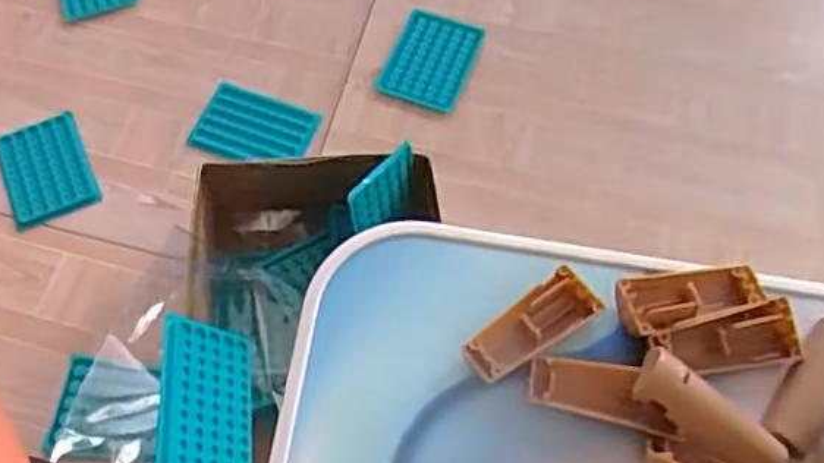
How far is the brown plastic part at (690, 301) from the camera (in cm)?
30.1
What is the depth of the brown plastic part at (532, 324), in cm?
29.6
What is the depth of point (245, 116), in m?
0.968
